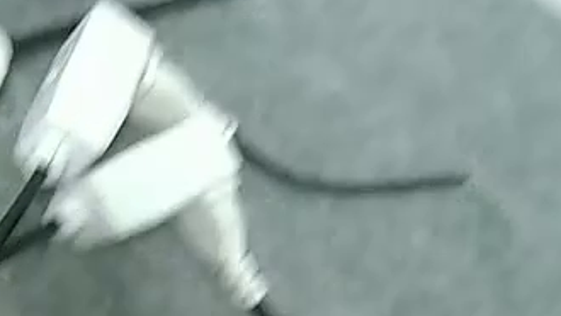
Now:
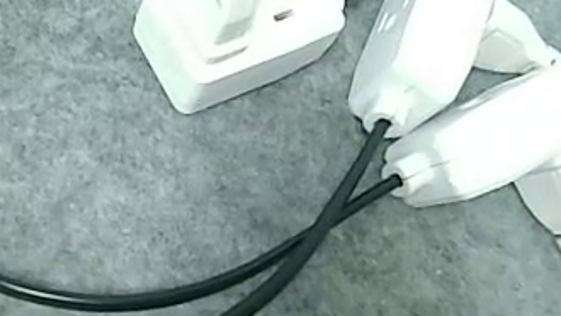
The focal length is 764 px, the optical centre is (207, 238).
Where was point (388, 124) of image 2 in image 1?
[46, 170]
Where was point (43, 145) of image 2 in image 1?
out of view
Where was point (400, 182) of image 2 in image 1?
[61, 221]
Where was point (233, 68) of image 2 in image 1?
out of view
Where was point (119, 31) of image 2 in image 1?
out of view
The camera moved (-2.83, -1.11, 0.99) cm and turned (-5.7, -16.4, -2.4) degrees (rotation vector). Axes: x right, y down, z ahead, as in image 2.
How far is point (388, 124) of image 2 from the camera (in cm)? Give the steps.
Same point in image 1: (46, 170)
Lens distortion: small
Without the rotation = (46, 170) rotated by (5.7, 16.4, 2.4) degrees = (271, 92)
Shift in x = 271 - 388 = -117 px
Pixels from centre = 271 - 207 = 64 px
Depth = (focal length * move right - pixels from centre * move ahead) / shift = (764 * (-2.83) - 64 * 0.99) / (-117) = (-2162.12 - 63.36) / (-117) = -2225.48 / (-117) = 19.0 cm
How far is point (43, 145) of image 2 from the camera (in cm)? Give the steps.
Same point in image 1: out of view, so can't triangulate
Estimated depth: about 18.7 cm
